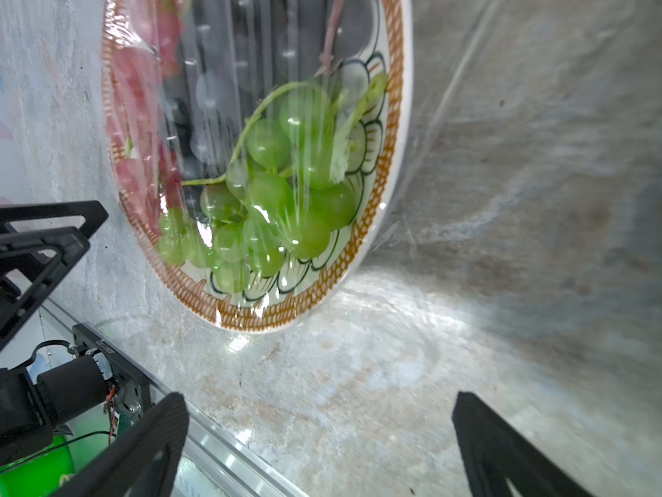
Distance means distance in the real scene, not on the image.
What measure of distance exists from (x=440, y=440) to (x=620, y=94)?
0.516ft

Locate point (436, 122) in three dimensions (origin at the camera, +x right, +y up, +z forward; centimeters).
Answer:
(4.6, 5.1, 12.3)

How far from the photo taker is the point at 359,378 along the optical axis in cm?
16.7

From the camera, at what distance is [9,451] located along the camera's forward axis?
0.27m

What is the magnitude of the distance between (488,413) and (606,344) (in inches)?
2.66

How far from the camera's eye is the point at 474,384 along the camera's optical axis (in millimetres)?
134

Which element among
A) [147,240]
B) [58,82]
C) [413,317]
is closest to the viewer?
[413,317]

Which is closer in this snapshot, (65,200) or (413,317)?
(413,317)

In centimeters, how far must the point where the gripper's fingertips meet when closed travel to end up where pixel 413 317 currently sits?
6.7

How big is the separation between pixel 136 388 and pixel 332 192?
0.35 m

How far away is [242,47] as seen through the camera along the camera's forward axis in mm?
106

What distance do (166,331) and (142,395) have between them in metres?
0.10

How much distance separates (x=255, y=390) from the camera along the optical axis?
0.715ft

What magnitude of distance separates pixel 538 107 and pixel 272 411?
0.759 ft

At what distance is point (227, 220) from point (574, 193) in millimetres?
151

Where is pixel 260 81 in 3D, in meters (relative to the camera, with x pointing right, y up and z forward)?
(-0.028, 0.061, 0.109)

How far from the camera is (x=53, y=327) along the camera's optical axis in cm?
48.0

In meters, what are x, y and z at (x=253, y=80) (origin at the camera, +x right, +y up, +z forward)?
(-0.031, 0.062, 0.110)

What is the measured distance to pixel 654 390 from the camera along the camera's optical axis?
0.340 feet

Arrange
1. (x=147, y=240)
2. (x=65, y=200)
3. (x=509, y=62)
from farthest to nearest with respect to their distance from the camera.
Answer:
(x=65, y=200) > (x=147, y=240) > (x=509, y=62)

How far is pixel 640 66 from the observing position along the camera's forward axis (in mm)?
92

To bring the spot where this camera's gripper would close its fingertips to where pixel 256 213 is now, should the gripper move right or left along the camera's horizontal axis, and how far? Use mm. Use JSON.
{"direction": "left", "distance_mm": 32}

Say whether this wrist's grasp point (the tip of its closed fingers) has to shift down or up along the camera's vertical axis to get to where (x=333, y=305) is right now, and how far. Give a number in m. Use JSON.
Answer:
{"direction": "up", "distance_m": 0.019}

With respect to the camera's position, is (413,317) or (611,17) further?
(413,317)

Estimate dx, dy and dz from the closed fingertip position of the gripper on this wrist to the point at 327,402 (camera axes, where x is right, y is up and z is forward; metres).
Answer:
(-0.001, -0.044, 0.087)

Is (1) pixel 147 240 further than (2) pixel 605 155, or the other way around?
(1) pixel 147 240

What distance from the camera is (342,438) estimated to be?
0.18 metres
